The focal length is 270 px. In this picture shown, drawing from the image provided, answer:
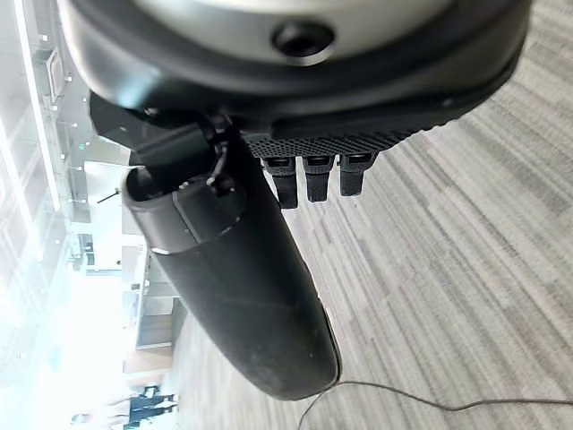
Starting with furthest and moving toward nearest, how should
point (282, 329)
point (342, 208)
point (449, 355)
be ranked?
point (342, 208)
point (449, 355)
point (282, 329)

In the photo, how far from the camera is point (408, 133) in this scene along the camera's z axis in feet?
0.218

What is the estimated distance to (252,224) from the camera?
0.063 meters

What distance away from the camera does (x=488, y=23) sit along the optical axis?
0.044 metres

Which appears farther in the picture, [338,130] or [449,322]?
[449,322]

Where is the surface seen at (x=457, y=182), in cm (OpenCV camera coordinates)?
(48.5, -11.7, 76.8)

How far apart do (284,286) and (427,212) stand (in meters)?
0.881

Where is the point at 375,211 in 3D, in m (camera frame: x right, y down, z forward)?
(0.347, -0.045, 1.048)

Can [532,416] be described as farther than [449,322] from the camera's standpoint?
No

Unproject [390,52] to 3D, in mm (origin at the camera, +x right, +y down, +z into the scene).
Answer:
(17, -28, 45)

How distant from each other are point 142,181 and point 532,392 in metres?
0.838

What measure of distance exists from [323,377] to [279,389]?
1.5 cm

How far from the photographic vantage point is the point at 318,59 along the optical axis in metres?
0.045

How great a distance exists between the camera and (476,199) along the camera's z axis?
71.6cm

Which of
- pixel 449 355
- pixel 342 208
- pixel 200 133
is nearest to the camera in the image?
pixel 200 133

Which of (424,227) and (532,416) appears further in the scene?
(424,227)

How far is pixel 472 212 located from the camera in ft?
2.358

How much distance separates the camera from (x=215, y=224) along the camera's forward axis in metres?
0.059

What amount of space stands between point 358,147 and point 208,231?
0.175 feet

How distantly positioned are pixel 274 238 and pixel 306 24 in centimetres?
4.4

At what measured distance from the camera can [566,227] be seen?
1.828ft

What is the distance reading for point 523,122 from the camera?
0.646 metres
